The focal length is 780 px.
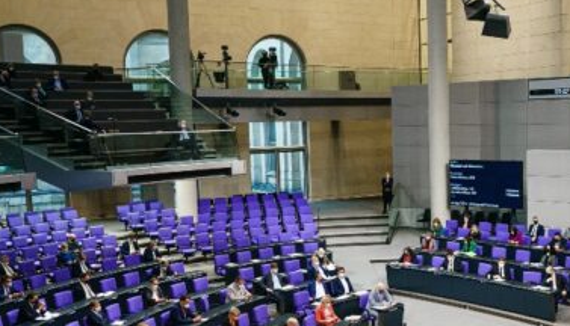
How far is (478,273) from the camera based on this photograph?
17.1 meters

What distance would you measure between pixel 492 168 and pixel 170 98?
10.0 m

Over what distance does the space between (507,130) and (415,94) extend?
157 inches

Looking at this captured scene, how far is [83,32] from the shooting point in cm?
2886

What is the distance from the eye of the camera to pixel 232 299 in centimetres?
1497

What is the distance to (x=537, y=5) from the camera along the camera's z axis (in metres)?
24.6

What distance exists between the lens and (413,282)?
17.9m

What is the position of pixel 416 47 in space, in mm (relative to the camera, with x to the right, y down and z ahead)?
(5803, -5070, 33731)

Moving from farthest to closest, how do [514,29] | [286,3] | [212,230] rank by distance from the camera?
1. [286,3]
2. [514,29]
3. [212,230]

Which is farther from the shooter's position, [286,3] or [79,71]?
[286,3]

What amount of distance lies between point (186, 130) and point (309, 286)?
7994mm

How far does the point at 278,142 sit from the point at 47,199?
9.04 metres

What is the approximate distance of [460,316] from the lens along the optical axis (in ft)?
52.4

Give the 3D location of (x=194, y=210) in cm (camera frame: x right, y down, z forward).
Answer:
(-277, 153, 2526)

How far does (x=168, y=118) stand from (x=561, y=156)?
11.6 m

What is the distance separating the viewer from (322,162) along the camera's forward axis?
32.4 meters

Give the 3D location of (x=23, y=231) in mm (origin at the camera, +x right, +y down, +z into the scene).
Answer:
(-6399, 1744, 20595)

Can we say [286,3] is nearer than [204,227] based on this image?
No

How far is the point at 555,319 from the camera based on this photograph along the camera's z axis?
14.7 metres

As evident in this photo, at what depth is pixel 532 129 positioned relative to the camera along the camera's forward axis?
22751 mm

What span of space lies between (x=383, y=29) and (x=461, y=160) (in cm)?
1113

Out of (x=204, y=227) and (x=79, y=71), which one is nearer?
(x=204, y=227)

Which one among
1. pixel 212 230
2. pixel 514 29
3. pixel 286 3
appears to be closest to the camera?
pixel 212 230
